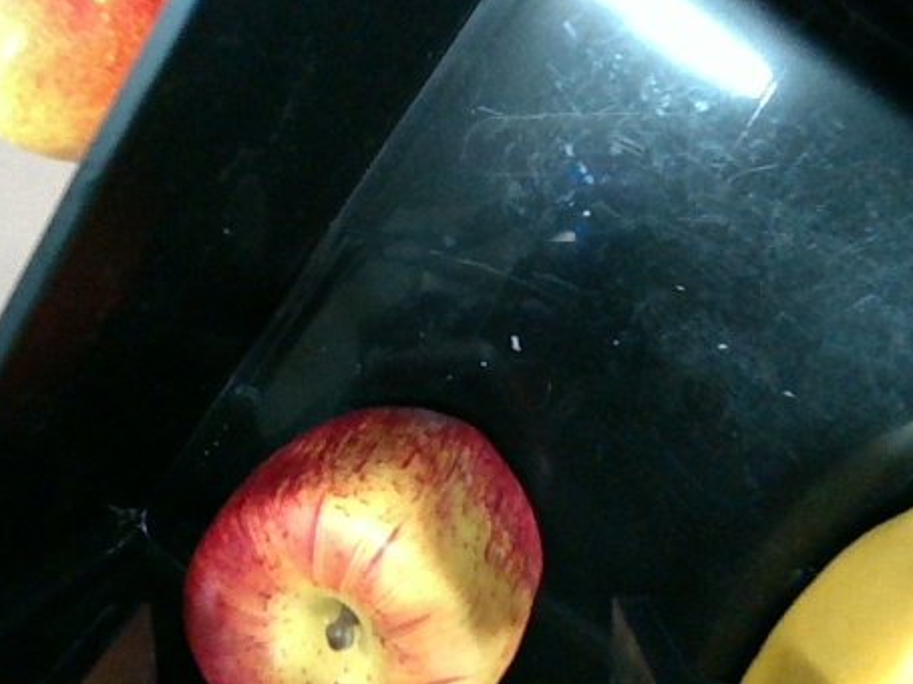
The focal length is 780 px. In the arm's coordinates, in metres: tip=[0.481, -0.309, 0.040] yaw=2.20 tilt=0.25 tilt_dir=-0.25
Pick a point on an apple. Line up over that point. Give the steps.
Apple: pixel (364, 588)
Where the gripper would land: (387, 617)
Gap right in the picture ~ 0.001 m
Gap up in the picture ~ 0.019 m
Picture right, in the arm's axes = (cos(yaw), sin(yaw)) = (cos(2.20), sin(2.20)) = (-0.589, 0.808)
Picture up, in the arm's axes = (-sin(yaw), cos(yaw)) = (-0.808, -0.589)
Move = gap right * picture right + gap up * picture up = 0.001 * (-0.589, 0.808) + 0.019 * (-0.808, -0.589) = (-0.016, -0.010) m
Goal = tip + move = (0.481, -0.309) + (-0.016, -0.010) = (0.465, -0.319) m
Length of the move = sqrt((-0.016)**2 + (-0.010)**2) = 0.019 m
Lined up before the move (within 0.02 m)? 0.019 < 0.02, so yes
